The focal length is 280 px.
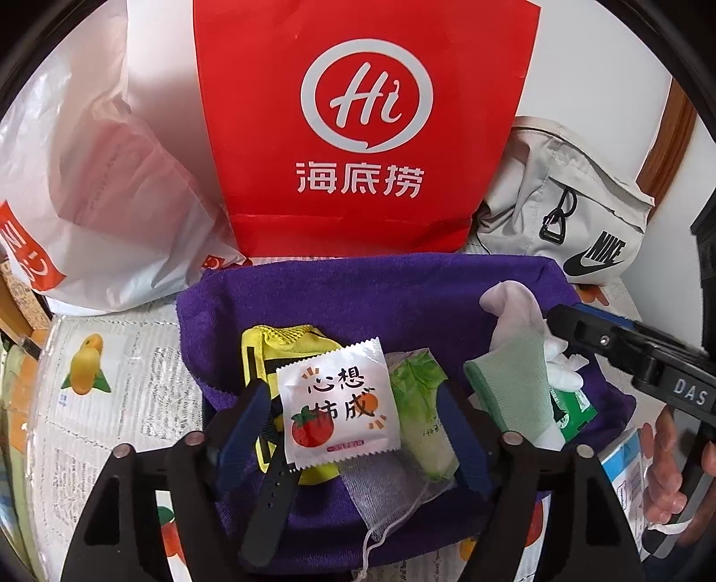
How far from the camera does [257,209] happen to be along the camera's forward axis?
0.211 m

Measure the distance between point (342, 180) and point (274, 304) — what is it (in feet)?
0.354

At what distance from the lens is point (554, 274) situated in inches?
8.94

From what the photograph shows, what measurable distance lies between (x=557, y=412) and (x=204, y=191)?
0.377m

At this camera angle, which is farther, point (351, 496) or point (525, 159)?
point (525, 159)

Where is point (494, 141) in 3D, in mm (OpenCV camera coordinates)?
(108, -130, 162)

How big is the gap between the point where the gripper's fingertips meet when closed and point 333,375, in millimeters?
18

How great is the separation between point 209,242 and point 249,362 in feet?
0.436

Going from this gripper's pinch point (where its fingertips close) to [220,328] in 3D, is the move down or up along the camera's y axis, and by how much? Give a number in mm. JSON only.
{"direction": "up", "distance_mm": 22}

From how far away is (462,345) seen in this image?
0.718 ft

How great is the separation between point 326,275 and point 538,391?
0.174m

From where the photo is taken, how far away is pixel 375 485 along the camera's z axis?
13.1 cm

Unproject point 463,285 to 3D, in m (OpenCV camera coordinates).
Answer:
(0.105, -0.024, 0.245)

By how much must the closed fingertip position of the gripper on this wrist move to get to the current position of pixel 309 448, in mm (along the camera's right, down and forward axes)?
(-21, 33, -8)

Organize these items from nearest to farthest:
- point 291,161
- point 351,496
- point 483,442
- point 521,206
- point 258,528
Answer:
point 483,442 < point 258,528 < point 351,496 < point 291,161 < point 521,206

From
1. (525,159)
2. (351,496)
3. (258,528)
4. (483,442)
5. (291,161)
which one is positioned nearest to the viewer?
(483,442)

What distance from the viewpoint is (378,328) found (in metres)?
0.219

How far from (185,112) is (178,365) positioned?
0.231 metres

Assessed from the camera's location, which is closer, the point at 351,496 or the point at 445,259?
the point at 351,496

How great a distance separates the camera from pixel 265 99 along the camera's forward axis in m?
0.132

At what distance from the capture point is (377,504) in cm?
12.5

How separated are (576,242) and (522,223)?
0.241 feet

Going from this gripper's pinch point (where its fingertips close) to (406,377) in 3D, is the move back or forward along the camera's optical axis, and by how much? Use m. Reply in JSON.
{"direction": "forward", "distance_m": 0.019}

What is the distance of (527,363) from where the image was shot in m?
0.148

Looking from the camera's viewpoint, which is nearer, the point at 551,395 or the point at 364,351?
the point at 364,351

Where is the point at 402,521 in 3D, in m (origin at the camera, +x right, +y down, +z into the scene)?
(0.028, 0.120, 0.122)

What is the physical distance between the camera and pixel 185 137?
176 millimetres
